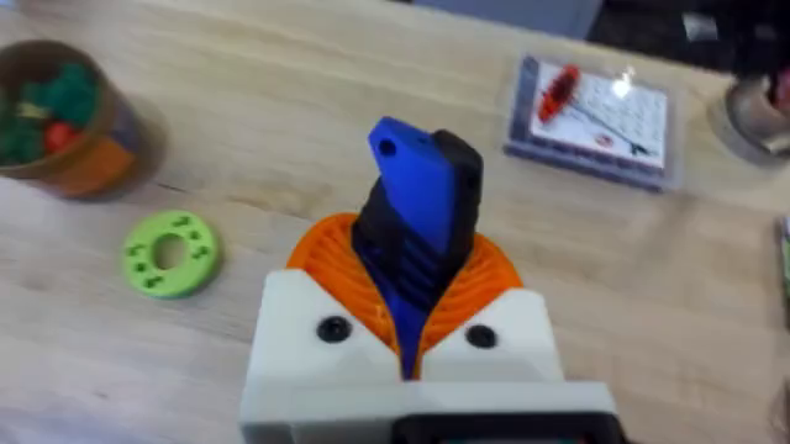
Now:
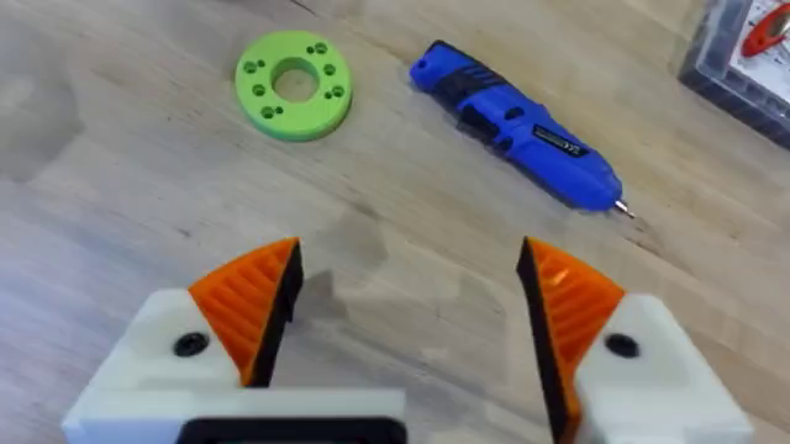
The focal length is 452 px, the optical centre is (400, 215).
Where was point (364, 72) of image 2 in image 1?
[230, 225]
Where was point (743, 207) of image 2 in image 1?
[590, 245]
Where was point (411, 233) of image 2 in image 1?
hidden
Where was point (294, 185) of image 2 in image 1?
[184, 333]
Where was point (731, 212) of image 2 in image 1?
[579, 253]
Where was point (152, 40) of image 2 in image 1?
[61, 248]
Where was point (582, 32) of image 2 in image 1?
hidden
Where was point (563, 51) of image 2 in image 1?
hidden
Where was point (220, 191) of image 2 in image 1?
[125, 354]
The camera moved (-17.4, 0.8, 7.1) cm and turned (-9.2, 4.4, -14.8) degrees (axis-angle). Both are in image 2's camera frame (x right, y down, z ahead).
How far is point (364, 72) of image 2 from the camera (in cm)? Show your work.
Match in image 1: (230, 225)
Lens distortion: small
Corrected for the turn = (230, 225) rotated by (9.2, -4.4, 14.8) degrees = (199, 101)
Parallax in x = 199 - 364 = -165 px
Pixels from centre = 199 - 400 = -201 px
Depth = (focal length * move right - pixels from centre * move ahead) / parallax = (452 * (-17.4) - (-201) * 7.1) / (-165) = (-7864.8 - (-1427.1)) / (-165) = -6437.7 / (-165) = 39.0 cm
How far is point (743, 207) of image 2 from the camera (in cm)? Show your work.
Match in image 1: (590, 245)
Lens distortion: small
Corrected for the turn = (590, 245) rotated by (9.2, -4.4, 14.8) degrees = (545, 215)
Parallax in x = 545 - 743 = -198 px
Pixels from centre = 545 - 400 = 145 px
Depth = (focal length * move right - pixels from centre * move ahead) / parallax = (452 * (-17.4) - 145 * 7.1) / (-198) = (-7864.8 - 1029.5) / (-198) = -8894.3 / (-198) = 44.9 cm
